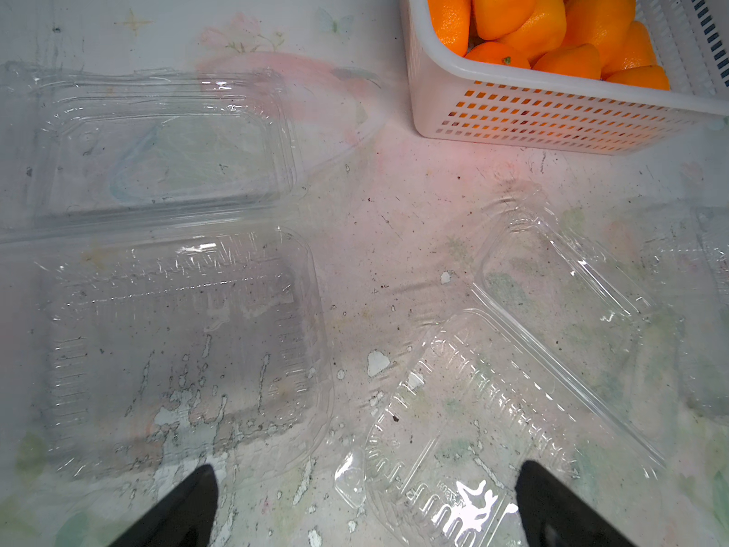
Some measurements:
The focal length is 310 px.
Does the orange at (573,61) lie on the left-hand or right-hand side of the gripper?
right
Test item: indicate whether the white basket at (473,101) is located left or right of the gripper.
right
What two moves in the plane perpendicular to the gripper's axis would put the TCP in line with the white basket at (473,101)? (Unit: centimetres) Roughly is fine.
right 9 cm / up 10 cm
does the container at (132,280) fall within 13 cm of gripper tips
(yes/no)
no
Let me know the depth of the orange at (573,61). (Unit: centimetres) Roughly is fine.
~28 cm
